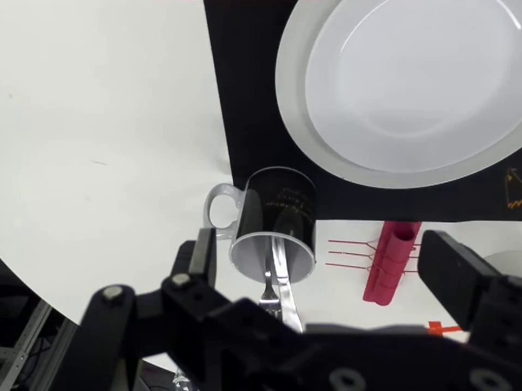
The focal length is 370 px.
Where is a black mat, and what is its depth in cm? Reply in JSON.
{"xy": [249, 97], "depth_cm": 36.6}
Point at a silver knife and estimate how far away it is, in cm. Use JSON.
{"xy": [285, 291], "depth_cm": 39.8}
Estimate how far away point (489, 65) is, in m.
0.305
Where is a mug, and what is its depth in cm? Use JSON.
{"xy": [282, 204], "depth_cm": 37.6}
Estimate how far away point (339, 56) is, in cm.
31.6
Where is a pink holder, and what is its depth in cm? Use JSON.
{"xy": [392, 262], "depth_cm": 48.1}
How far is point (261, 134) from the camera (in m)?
0.394
